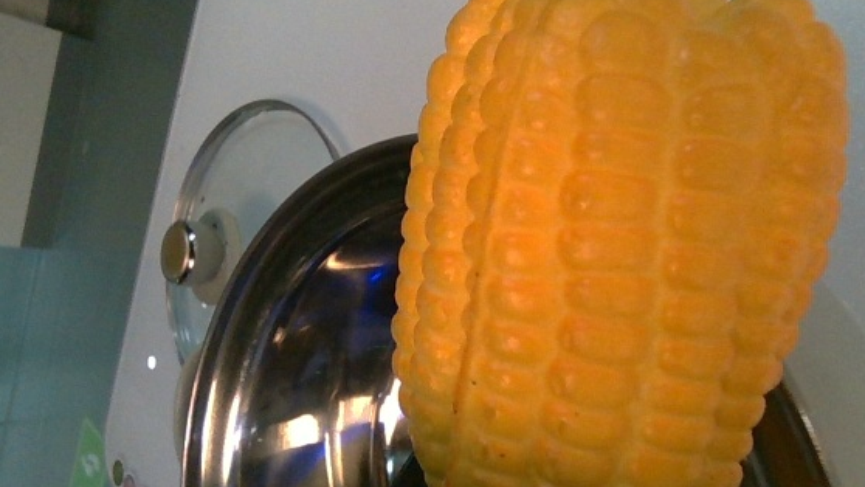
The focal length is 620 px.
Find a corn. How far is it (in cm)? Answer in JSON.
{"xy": [620, 283], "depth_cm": 6.1}
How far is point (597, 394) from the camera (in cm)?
6.2
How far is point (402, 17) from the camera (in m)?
0.386
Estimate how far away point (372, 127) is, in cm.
39.4
